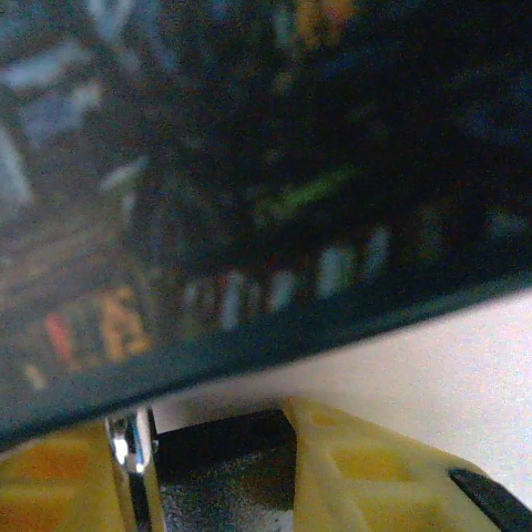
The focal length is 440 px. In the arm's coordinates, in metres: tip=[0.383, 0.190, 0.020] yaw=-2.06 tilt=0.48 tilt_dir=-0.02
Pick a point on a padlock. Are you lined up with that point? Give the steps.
Padlock: pixel (132, 460)
Going straight down, the gripper lands at: (213, 421)
Offset right in the picture ≈ -0.006 m
Offset up in the picture ≈ 0.005 m, after correcting for the viewing angle (in raw pixels, the point is below the landing spot)
Picture right, in the arm's axes = (cos(yaw), sin(yaw)) = (cos(-2.06), sin(-2.06)) = (-0.470, -0.883)
Picture up, in the arm's axes = (-sin(yaw), cos(yaw)) = (0.883, -0.470)
Move = offset right × picture right + offset up × picture up = -0.006 × (-0.470, -0.883) + 0.005 × (0.883, -0.470) = (0.007, 0.003) m
Target = tip + move = (0.383, 0.190) + (0.007, 0.003) = (0.390, 0.193) m
Length of the move = √(0.007² + 0.003²) = 0.008 m
Lined up (within 0.02 m)? 0.008 < 0.02, so yes
